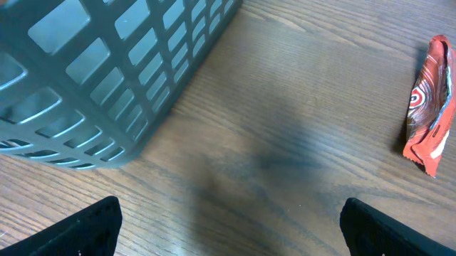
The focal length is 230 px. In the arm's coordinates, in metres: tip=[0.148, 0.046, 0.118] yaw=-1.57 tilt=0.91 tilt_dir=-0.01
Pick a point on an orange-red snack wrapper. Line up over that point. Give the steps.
Orange-red snack wrapper: pixel (432, 100)
Where the gripper would land: (224, 227)
Gap right in the image ≈ 0.219 m
Gap up in the image ≈ 0.125 m
Image right, in the arm's axes = (cos(yaw), sin(yaw)) = (cos(-1.57), sin(-1.57)) = (0.001, -1.000)
Image up, in the arm's axes = (-sin(yaw), cos(yaw)) = (1.000, 0.001)
Move = gap right * image right + gap up * image up = 0.219 * (0.001, -1.000) + 0.125 * (1.000, 0.001) = (0.125, -0.219) m
New position = tip + move = (0.148, 0.046) + (0.125, -0.219) = (0.273, -0.173) m
Distance to move = sqrt(0.125^2 + (-0.219)^2) = 0.252 m
Lined up already (within 0.02 m)? 0.252 >= 0.02, so no
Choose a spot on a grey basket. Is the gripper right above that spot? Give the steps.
Grey basket: pixel (95, 124)
Where the gripper would land: (224, 227)
Gap right in the image ≈ -0.080 m
Gap up in the image ≈ 0.052 m
Image right, in the arm's axes = (cos(yaw), sin(yaw)) = (cos(-1.57), sin(-1.57)) = (0.001, -1.000)
Image up, in the arm's axes = (-sin(yaw), cos(yaw)) = (1.000, 0.001)
Move = gap right * image right + gap up * image up = -0.080 * (0.001, -1.000) + 0.052 * (1.000, 0.001) = (0.052, 0.080) m
New position = tip + move = (0.148, 0.046) + (0.052, 0.080) = (0.200, 0.126) m
Distance to move = sqrt(0.052^2 + 0.080^2) = 0.095 m
Lined up (within 0.02 m)? 0.095 >= 0.02, so no
